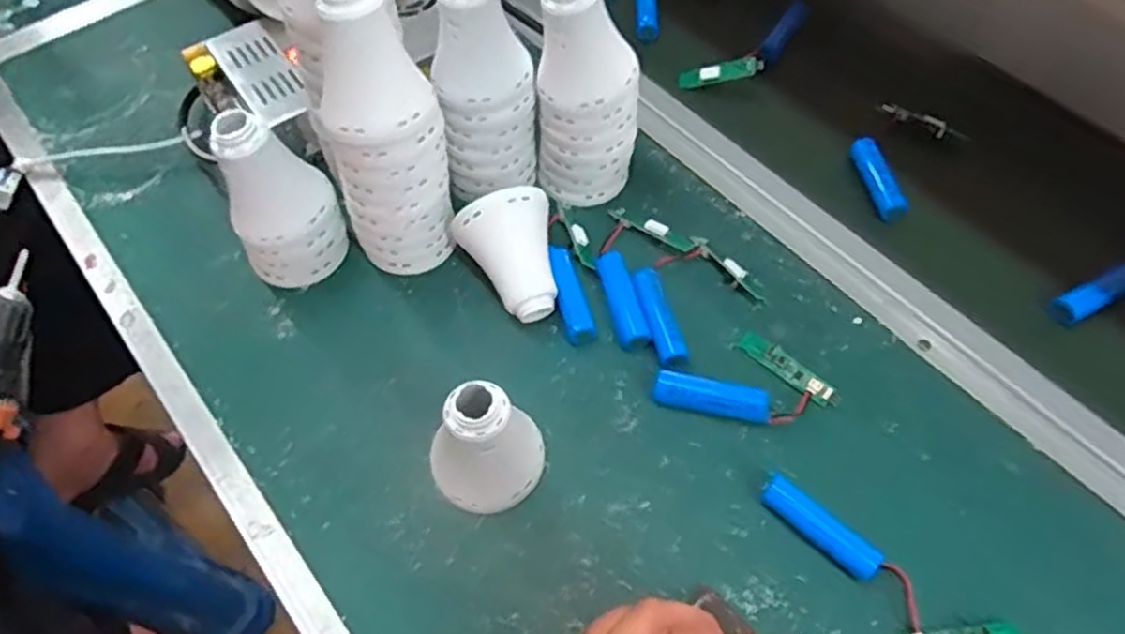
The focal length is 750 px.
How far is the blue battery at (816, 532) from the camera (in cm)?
41.0
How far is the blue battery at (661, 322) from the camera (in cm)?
47.9
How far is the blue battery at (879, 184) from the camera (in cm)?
53.9
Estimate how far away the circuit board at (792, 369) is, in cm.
46.3
